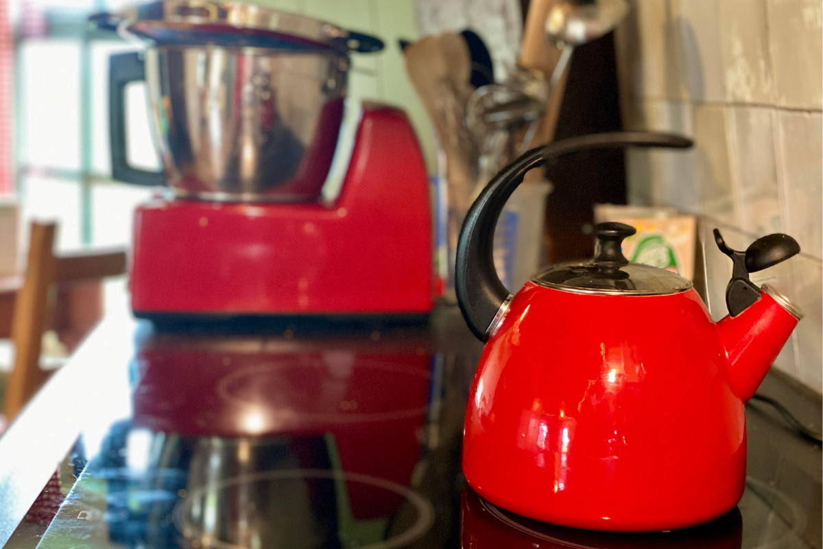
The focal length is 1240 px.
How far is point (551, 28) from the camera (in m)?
1.37
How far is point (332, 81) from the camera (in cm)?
129.8
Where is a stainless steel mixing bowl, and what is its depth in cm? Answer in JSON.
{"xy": [235, 119], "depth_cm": 125.5}
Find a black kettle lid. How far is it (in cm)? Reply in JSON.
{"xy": [612, 271], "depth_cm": 77.7}
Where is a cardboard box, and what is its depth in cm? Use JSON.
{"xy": [655, 236], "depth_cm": 109.6}
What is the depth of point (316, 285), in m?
1.29
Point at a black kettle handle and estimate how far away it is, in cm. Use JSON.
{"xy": [490, 206], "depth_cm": 79.7}
